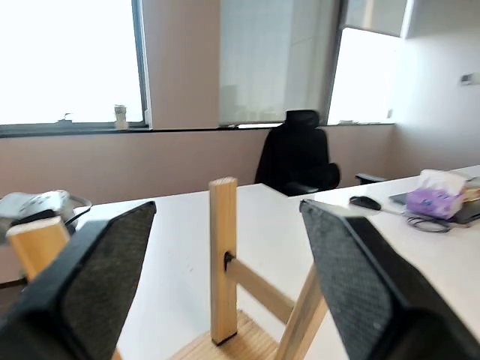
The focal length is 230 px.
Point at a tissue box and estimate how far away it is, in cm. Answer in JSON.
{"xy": [439, 195], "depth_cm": 67.1}
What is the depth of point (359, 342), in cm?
6.3
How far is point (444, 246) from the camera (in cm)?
55.3
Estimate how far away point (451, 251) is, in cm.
52.9
